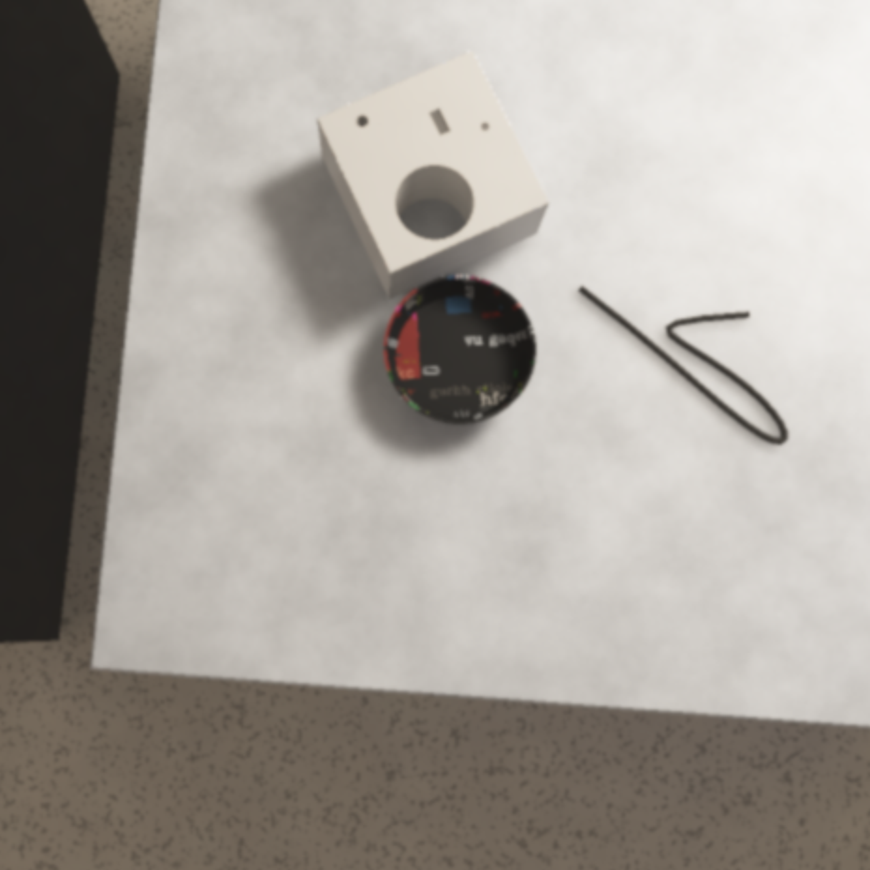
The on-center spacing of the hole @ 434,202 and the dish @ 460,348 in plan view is 9.4 cm.
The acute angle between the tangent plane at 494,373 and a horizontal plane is 0 degrees.
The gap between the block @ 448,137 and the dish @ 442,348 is 0.7 cm.
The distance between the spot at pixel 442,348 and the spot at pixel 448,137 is 14.3 cm.
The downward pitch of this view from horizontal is 80 degrees.
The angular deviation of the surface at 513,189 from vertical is 90 degrees.
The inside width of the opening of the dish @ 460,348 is 10.0 cm.
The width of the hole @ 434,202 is 5.3 cm.
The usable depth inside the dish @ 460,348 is 2.3 cm.
